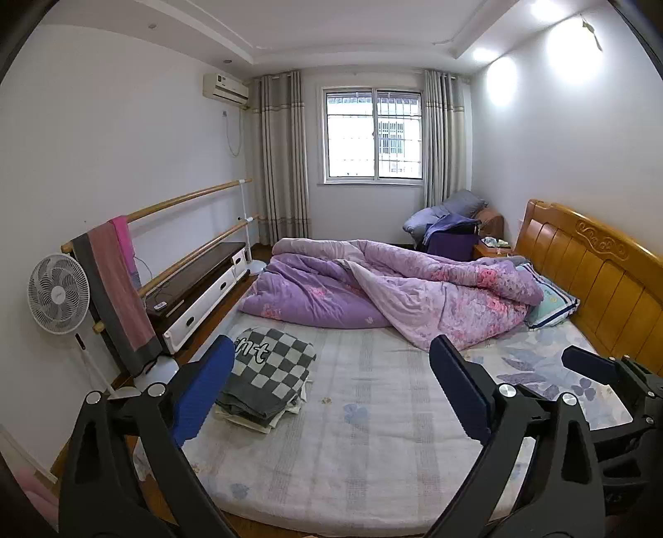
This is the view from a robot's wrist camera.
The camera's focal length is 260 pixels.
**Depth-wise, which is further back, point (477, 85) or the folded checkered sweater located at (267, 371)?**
Point (477, 85)

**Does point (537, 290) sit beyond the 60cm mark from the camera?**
Yes

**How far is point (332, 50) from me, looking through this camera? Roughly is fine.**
~211cm

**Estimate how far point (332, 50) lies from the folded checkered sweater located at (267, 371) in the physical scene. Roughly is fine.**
~311cm

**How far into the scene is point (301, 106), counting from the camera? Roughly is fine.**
~295cm

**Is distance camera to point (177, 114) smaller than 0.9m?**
No

